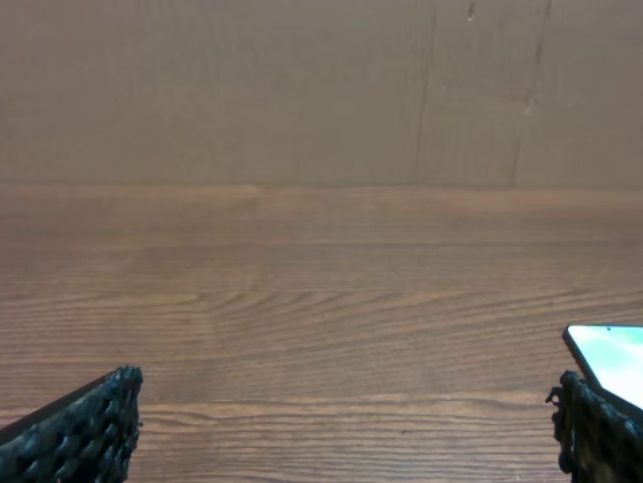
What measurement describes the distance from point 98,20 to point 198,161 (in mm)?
197

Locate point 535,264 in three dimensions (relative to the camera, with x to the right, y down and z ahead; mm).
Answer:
(227, 25, 444)

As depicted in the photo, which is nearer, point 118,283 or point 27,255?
point 118,283

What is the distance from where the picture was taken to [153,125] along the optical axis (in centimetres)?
59.2

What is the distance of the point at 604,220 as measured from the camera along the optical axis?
1.758ft

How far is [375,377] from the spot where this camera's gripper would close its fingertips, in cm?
23.3

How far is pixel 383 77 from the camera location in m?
0.560

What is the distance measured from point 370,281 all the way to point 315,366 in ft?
0.398

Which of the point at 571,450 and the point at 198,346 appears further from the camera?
the point at 198,346

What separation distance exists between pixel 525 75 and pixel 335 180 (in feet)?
0.956

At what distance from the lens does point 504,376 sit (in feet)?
1.028

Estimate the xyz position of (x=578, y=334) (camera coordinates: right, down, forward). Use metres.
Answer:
(0.210, 0.076, 0.339)

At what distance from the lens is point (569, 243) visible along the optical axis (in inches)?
19.06

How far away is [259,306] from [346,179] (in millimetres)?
293

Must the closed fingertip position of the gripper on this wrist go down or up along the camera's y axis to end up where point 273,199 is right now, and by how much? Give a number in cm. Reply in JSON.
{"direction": "up", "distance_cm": 9.0}

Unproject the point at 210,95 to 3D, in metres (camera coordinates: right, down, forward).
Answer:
(-0.141, -0.188, 0.573)

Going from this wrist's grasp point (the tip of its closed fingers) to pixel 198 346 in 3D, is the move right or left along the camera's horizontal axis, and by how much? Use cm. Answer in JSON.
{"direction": "left", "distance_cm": 10.1}

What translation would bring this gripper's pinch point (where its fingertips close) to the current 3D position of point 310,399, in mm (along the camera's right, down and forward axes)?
(-14, 74, 206)

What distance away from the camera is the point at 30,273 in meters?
0.435

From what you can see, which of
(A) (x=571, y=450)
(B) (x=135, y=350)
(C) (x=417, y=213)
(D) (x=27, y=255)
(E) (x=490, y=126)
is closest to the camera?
(A) (x=571, y=450)

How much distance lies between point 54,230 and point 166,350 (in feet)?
0.868

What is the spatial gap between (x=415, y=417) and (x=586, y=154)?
51.6 cm

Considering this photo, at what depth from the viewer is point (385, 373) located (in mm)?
318

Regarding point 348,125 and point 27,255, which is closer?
point 27,255

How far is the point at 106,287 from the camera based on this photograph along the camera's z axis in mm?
413

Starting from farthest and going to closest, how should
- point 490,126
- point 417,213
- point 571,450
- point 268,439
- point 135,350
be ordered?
point 490,126 → point 417,213 → point 135,350 → point 268,439 → point 571,450

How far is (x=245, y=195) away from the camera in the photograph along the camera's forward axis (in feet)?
1.949
